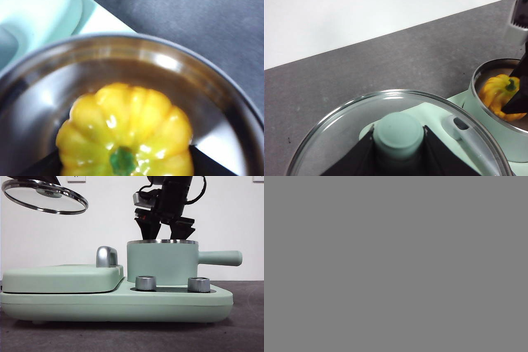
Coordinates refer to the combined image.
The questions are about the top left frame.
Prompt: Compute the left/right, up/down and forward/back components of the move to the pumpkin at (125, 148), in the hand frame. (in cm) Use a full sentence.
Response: The gripper-frame move from the fingertips to the pumpkin at (125, 148) is 0.1 cm to the left, 1.8 cm up and 2.1 cm back.

